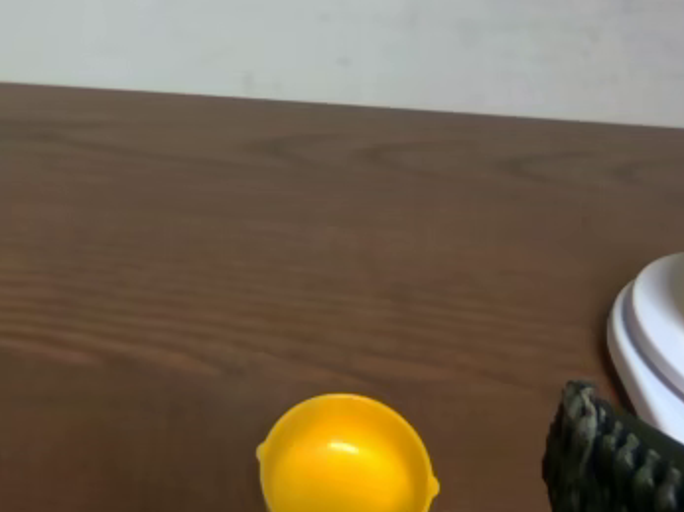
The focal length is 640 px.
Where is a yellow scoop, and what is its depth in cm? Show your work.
Position in the image: (349, 485)
Edges: (261, 475), (432, 475)
Size in pixels = 432 − 261 = 171 px
Actual size ≈ 6.5 cm
Distance from the camera = focal length × actual size ÷ size in pixels = 640 × 6.5 ÷ 171 = 24.3 cm
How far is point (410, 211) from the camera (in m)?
0.451
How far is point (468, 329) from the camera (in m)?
0.350
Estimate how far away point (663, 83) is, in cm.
58.0
